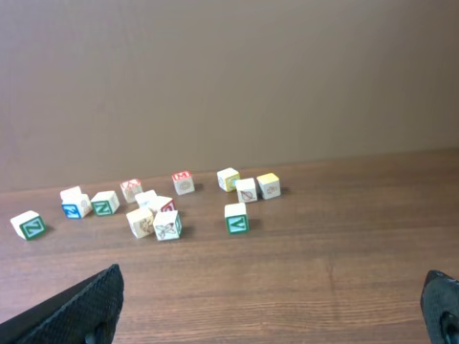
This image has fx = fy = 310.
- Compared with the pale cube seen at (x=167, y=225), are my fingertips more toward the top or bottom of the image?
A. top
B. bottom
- B
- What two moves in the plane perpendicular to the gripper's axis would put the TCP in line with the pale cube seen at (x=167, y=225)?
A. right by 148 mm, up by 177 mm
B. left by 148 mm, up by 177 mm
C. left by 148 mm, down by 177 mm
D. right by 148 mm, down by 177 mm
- C
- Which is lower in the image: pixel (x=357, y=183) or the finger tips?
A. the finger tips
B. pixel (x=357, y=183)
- A
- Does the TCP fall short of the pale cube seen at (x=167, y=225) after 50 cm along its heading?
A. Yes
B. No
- B
